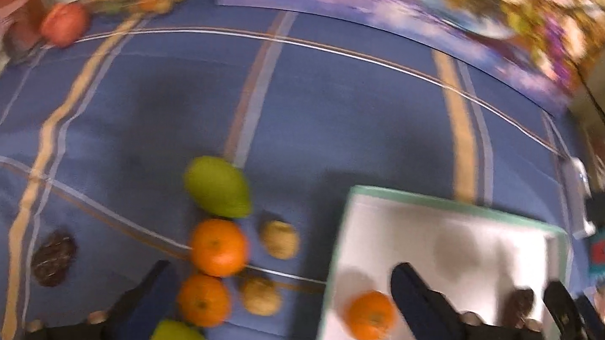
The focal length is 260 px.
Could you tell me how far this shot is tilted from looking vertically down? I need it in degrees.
roughly 23 degrees
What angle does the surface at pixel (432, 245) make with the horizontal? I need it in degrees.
roughly 1 degree
